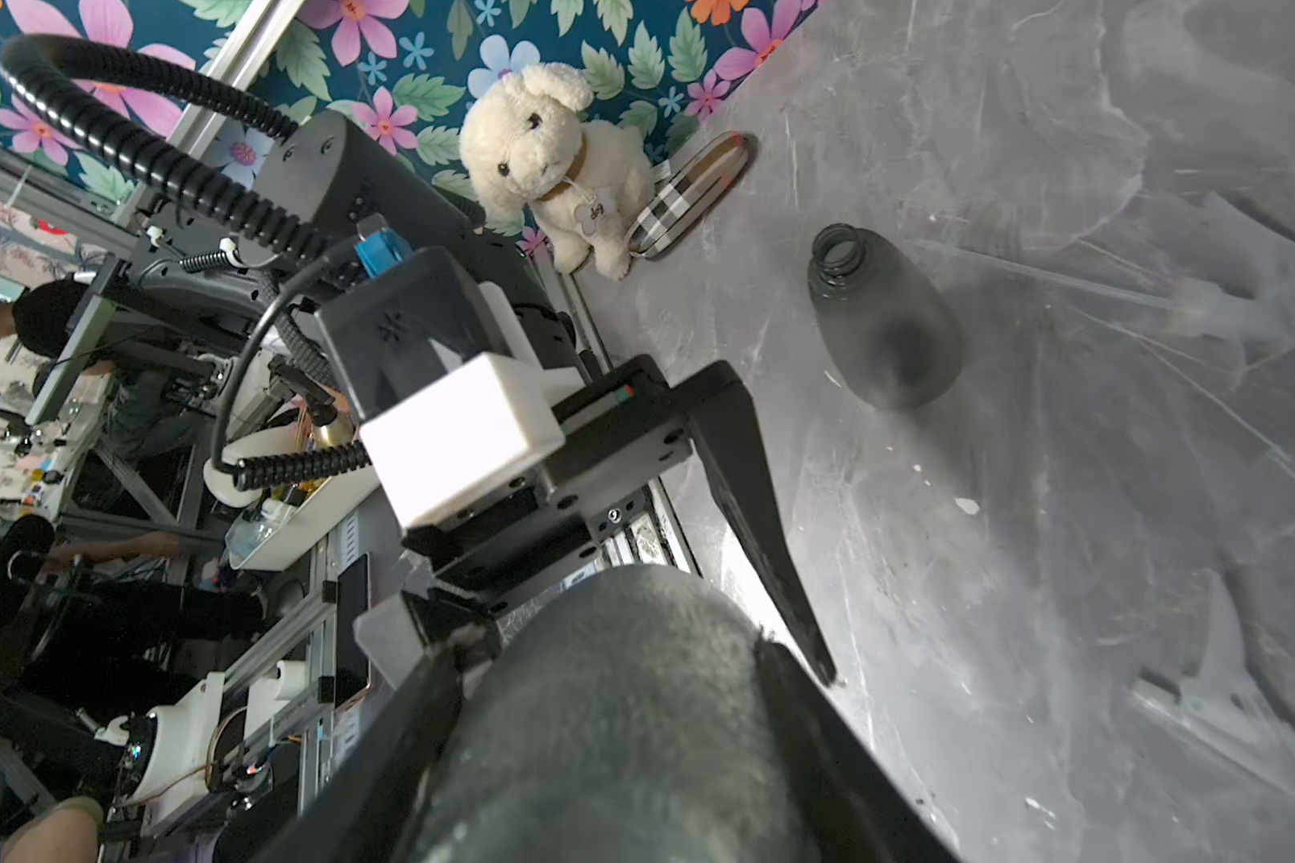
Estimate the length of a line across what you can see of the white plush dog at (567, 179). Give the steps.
Physical size ≈ 20.7 cm
Edges: (487, 92), (626, 243)
Size in pixels = √((626 − 487)² + (243 − 92)²) = 205 px
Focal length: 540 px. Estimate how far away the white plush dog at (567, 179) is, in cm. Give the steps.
Depth = focal length × physical size ÷ size in pixels = 540 × 20.7 ÷ 205 = 54.5 cm
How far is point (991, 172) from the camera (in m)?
0.42
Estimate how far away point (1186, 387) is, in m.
0.31
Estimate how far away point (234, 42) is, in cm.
49.8
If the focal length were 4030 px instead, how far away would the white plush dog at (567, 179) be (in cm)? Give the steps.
Depth = focal length × physical size ÷ size in pixels = 4030 × 20.7 ÷ 205 = 406.9 cm
